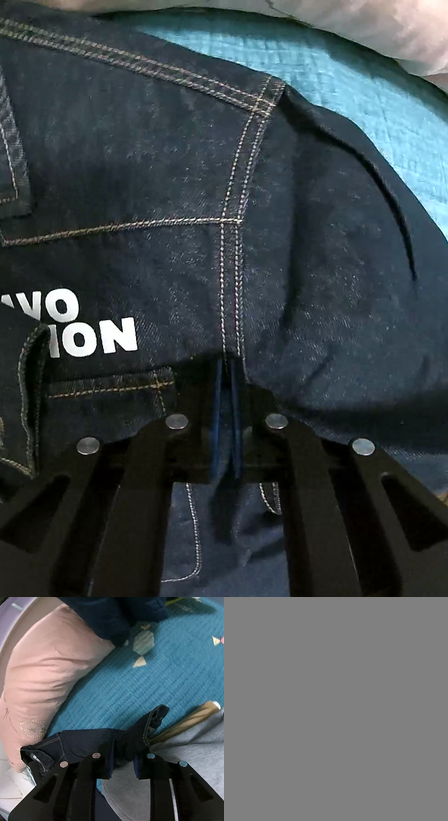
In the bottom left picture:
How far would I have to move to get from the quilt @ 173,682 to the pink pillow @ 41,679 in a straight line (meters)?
0.325 meters
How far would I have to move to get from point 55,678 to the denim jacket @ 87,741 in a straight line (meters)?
0.188 meters
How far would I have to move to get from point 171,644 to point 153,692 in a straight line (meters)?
0.140 meters
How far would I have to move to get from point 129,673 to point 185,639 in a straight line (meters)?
0.188 meters
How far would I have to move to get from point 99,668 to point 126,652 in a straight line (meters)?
0.088 meters
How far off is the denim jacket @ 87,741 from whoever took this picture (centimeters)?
26.8 centimeters
